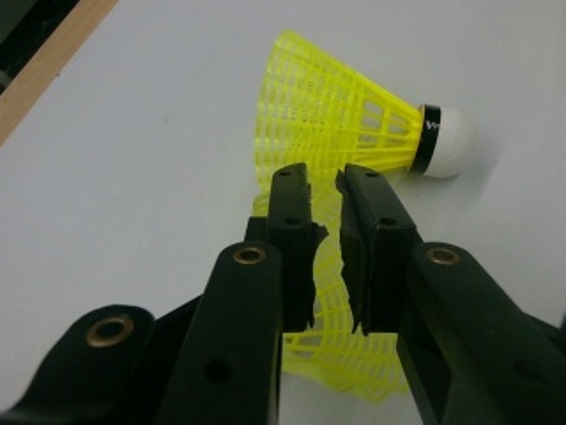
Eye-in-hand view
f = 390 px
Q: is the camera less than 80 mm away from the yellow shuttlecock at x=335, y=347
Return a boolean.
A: False
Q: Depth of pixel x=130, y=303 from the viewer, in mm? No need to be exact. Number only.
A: 186
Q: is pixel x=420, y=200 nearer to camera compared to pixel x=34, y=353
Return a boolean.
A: True
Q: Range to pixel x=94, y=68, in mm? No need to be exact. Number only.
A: 281
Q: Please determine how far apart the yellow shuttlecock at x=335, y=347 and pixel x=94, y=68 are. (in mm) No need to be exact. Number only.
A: 263
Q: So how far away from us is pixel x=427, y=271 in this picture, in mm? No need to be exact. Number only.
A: 72
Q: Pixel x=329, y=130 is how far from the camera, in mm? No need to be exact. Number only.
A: 134
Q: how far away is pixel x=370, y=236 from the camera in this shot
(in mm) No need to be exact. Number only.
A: 82
